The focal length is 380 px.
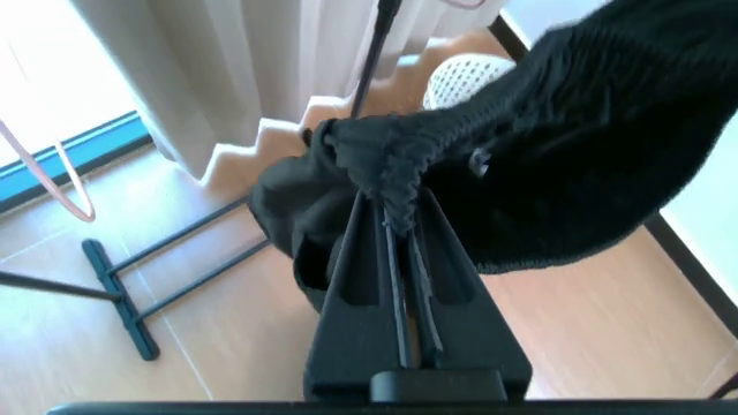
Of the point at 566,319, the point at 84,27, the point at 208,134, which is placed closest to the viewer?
the point at 84,27

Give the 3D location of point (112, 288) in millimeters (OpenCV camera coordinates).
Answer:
(-749, 243, 1100)

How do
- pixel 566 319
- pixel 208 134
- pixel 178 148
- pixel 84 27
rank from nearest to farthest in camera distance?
1. pixel 84 27
2. pixel 178 148
3. pixel 208 134
4. pixel 566 319

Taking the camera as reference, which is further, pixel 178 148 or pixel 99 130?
pixel 99 130

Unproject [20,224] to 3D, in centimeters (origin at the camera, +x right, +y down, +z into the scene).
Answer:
(-104.0, 5.5, 112.2)

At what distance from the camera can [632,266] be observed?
147.6cm

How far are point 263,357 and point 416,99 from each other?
3.609ft

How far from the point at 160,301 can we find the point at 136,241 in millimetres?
206

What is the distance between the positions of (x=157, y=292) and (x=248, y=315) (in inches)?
11.14

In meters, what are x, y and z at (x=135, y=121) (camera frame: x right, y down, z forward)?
(-0.746, -0.272, 1.209)

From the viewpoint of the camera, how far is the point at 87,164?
115.8 centimetres

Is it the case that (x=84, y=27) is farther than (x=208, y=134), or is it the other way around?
(x=208, y=134)

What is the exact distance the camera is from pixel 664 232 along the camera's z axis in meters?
1.469

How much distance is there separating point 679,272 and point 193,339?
6.000 ft

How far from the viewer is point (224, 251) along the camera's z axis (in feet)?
4.010

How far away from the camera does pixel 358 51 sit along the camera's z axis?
1173 millimetres

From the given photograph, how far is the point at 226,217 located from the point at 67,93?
54.1cm

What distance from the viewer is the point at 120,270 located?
3.743 feet

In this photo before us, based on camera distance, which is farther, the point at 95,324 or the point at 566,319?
the point at 566,319

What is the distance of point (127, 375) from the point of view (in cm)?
107.4

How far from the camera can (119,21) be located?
2.109 feet

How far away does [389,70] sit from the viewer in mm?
1456

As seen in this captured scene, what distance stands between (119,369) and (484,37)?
1850 mm
